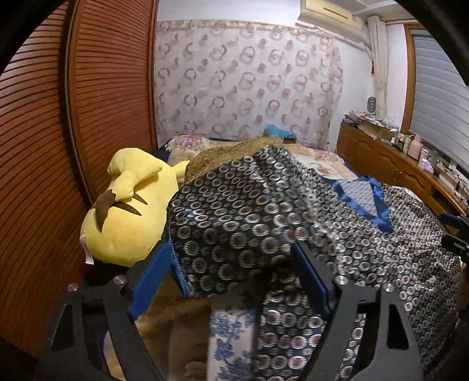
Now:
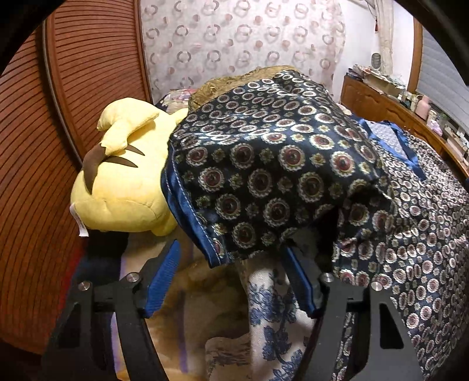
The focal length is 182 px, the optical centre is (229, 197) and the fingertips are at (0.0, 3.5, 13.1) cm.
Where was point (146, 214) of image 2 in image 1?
[145, 255]
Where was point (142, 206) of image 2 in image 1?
[142, 249]
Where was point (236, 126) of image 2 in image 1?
[214, 207]
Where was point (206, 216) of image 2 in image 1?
[186, 269]
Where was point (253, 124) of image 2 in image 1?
[225, 207]
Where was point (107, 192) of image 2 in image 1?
[114, 232]
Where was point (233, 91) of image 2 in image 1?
[219, 168]
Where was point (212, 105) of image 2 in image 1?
[202, 180]
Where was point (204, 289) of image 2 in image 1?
[187, 322]
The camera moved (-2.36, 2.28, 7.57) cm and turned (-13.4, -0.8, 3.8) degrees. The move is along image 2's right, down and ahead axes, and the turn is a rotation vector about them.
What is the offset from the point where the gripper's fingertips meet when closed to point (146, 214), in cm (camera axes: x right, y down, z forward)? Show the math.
Match in image 1: (145, 255)
Lens distortion: too large to triangulate
Estimated depth ≈ 31.8 cm
Right of the camera ≈ -15.8 cm
Down from the camera ≈ 3.3 cm
Offset = (right, down, depth) - fingertips = (-15.8, 3.3, 31.8) - (0.0, 3.5, 13.1) = (-15.8, -0.2, 18.7) cm
Would closing now pinch that exact spot? no
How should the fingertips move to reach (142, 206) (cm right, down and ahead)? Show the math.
Match in image 1: (142, 249)
Lens distortion: too large to triangulate
Estimated depth ≈ 30.9 cm
Right of the camera ≈ -16.2 cm
Down from the camera ≈ 1.7 cm
Offset = (right, down, depth) - fingertips = (-16.2, 1.7, 30.9) - (0.0, 3.5, 13.1) = (-16.2, -1.8, 17.8) cm
Would closing now pinch that exact spot? no
